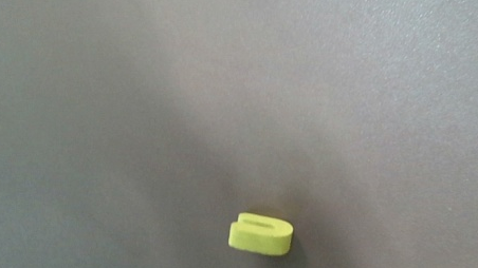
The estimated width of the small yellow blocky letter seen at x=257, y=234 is 24mm.
